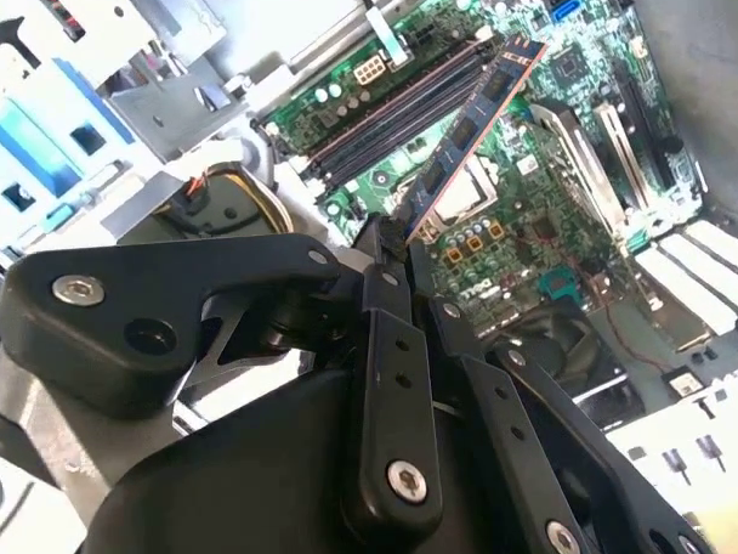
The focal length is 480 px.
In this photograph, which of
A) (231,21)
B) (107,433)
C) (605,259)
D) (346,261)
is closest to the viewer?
(107,433)

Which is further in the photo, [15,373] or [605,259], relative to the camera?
[605,259]

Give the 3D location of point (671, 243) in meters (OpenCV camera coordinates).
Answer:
(0.236, -0.026, 0.368)

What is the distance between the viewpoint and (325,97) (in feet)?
1.05

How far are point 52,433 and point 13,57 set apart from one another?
0.604 ft

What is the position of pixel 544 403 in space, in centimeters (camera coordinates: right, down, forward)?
(3.7, 2.7, 10.2)

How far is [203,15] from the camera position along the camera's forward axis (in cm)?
26.6

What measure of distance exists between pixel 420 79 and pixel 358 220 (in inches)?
4.41

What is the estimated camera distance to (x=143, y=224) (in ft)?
1.13

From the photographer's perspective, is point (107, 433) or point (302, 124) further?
point (302, 124)

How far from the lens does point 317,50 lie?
1.077ft

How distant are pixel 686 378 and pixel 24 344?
0.30m

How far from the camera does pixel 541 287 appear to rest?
1.281ft

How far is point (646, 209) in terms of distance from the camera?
0.35 meters

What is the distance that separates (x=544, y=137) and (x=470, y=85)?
0.202ft

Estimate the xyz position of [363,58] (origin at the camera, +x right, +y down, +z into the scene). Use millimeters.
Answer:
(-4, -145, 316)

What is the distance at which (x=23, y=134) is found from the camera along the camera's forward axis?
0.19m

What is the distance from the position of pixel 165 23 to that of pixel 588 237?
0.33m

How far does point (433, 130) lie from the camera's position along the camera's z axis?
1.113ft

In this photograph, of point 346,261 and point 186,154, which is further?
point 186,154

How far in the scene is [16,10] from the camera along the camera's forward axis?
0.577 feet

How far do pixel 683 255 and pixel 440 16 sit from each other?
9.71 inches

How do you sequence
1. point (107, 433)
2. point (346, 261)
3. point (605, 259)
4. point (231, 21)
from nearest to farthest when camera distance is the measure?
1. point (107, 433)
2. point (346, 261)
3. point (231, 21)
4. point (605, 259)
